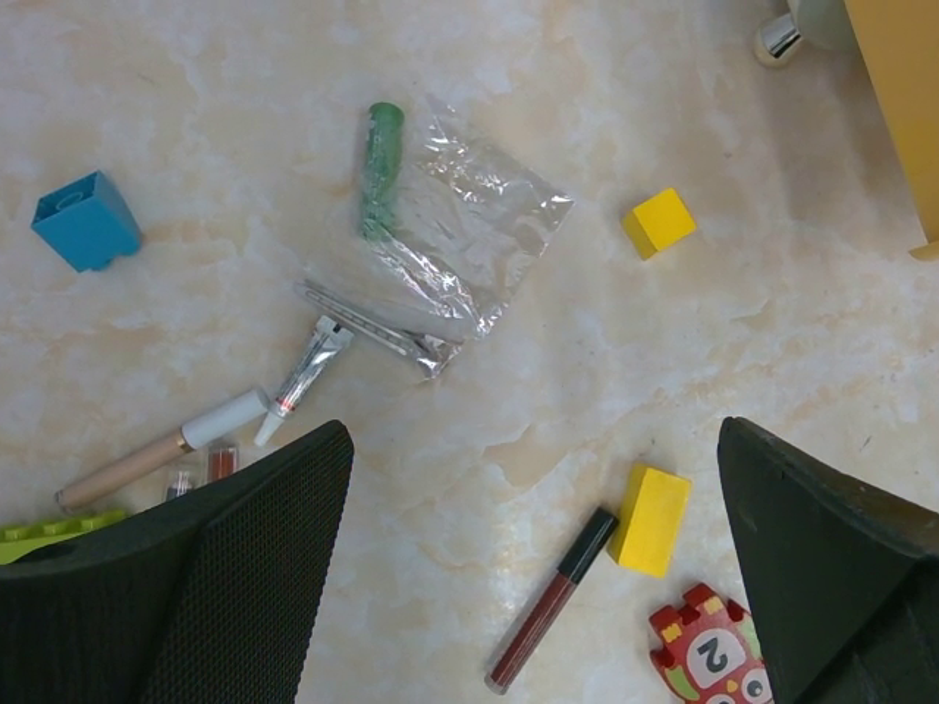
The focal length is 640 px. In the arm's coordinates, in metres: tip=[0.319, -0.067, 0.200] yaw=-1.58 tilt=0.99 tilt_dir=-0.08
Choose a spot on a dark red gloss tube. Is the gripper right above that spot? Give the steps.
Dark red gloss tube: at (547, 605)
Spot straight below the gripper: (499, 432)
Gap right in the image ≈ 0.025 m
Gap up in the image ≈ -0.086 m
Image right, in the arm's axes = (cos(yaw), sin(yaw)) = (cos(-1.58), sin(-1.58)) = (-0.009, -1.000)
Image up, in the arm's axes = (-sin(yaw), cos(yaw)) = (1.000, -0.009)
Move = gap right * image right + gap up * image up = 0.025 * (-0.009, -1.000) + (-0.086) * (1.000, -0.009) = (-0.086, -0.024) m
Target = tip + move = (0.319, -0.067) + (-0.086, -0.024) = (0.233, -0.091) m
Length of the move = sqrt((-0.086)^2 + (-0.024)^2) = 0.089 m
Lined up (within 0.02 m)? 0.089 >= 0.02, so no
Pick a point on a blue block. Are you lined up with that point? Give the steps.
Blue block: at (85, 220)
Spot straight below the gripper: (499, 432)
Gap right in the image ≈ -0.194 m
Gap up in the image ≈ 0.096 m
Image right, in the arm's axes = (cos(yaw), sin(yaw)) = (cos(-1.58), sin(-1.58)) = (-0.009, -1.000)
Image up, in the arm's axes = (-sin(yaw), cos(yaw)) = (1.000, -0.009)
Move = gap right * image right + gap up * image up = -0.194 * (-0.009, -1.000) + 0.096 * (1.000, -0.009) = (0.098, 0.193) m
Target = tip + move = (0.319, -0.067) + (0.098, 0.193) = (0.417, 0.126) m
Length of the move = sqrt(0.098^2 + 0.193^2) = 0.216 m
Lined up (within 0.02 m)? 0.216 >= 0.02, so no
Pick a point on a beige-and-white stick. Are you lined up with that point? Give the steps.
Beige-and-white stick: at (166, 448)
Spot straight below the gripper: (499, 432)
Gap right in the image ≈ -0.160 m
Gap up in the image ≈ -0.008 m
Image right, in the arm's axes = (cos(yaw), sin(yaw)) = (cos(-1.58), sin(-1.58)) = (-0.009, -1.000)
Image up, in the arm's axes = (-sin(yaw), cos(yaw)) = (1.000, -0.009)
Move = gap right * image right + gap up * image up = -0.160 * (-0.009, -1.000) + (-0.008) * (1.000, -0.009) = (-0.007, 0.160) m
Target = tip + move = (0.319, -0.067) + (-0.007, 0.160) = (0.312, 0.093) m
Length of the move = sqrt((-0.007)^2 + 0.160^2) = 0.160 m
Lined up (within 0.02 m)? 0.160 >= 0.02, so no
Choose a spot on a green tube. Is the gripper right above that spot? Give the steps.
Green tube: at (379, 162)
Spot straight below the gripper: (499, 432)
Gap right in the image ≈ -0.062 m
Gap up in the image ≈ 0.133 m
Image right, in the arm's axes = (cos(yaw), sin(yaw)) = (cos(-1.58), sin(-1.58)) = (-0.009, -1.000)
Image up, in the arm's axes = (-sin(yaw), cos(yaw)) = (1.000, -0.009)
Move = gap right * image right + gap up * image up = -0.062 * (-0.009, -1.000) + 0.133 * (1.000, -0.009) = (0.134, 0.061) m
Target = tip + move = (0.319, -0.067) + (0.134, 0.061) = (0.453, -0.006) m
Length of the move = sqrt(0.134^2 + 0.061^2) = 0.147 m
Lined up (within 0.02 m)? 0.147 >= 0.02, so no
